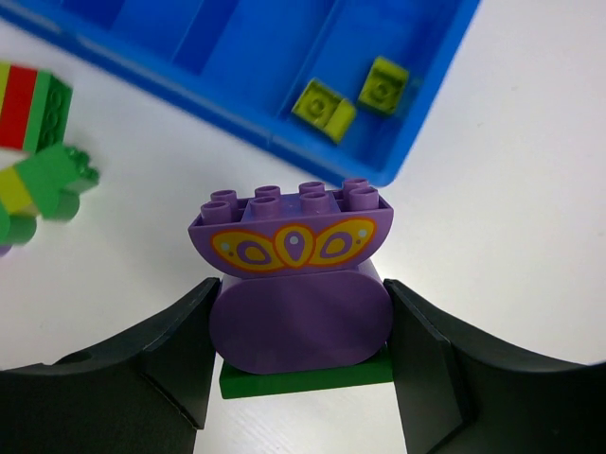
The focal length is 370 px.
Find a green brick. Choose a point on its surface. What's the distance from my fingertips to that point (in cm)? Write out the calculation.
Where the fingertips would meet: pixel (302, 285), depth ≈ 14.9 cm
Green brick: pixel (239, 383), depth ≈ 12.9 cm
Ahead = object depth - fingertip depth = 12.9 - 14.9 = -2.0 cm
Right of the fingertips ≈ -2.2 cm
Down from the fingertips ≈ 3.1 cm
Total distance = √(ahead² + right² + down²) = √((-2.0)² + (-2.2)² + 3.1²) = 4.3 cm
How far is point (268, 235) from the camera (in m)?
0.11
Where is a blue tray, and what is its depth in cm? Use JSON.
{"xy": [234, 61], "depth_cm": 31.7}
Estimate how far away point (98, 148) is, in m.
0.31
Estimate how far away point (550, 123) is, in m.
0.35
